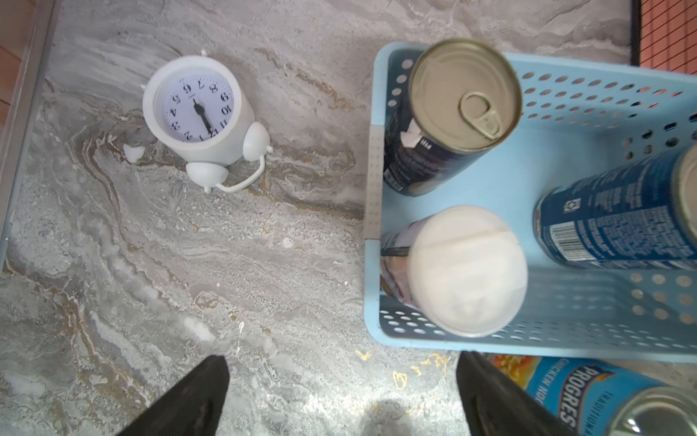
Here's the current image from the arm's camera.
Test: the white alarm clock width greater than 7 inches? -> No.
i need the depth for the light blue basket -> 9.0 inches.
The light blue basket at column 591, row 105 and the white alarm clock at column 197, row 109: distance? -> 14.4 inches.
Which sits further from the lens, the white-lidded can at column 453, row 265 or the white alarm clock? -> The white alarm clock.
